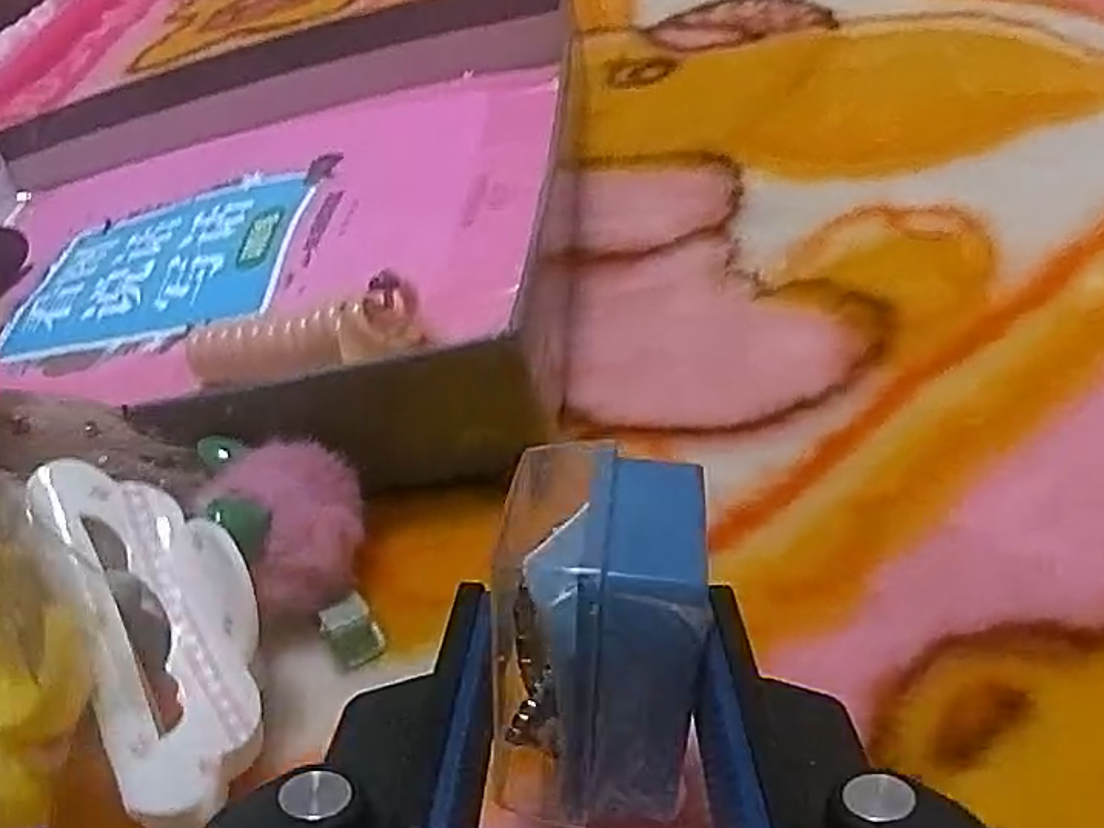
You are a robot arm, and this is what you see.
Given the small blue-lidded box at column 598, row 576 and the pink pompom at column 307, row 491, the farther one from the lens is the pink pompom.
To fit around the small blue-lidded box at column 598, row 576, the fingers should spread 2.5 cm.
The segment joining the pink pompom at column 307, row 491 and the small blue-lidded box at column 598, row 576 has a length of 10.7 cm.
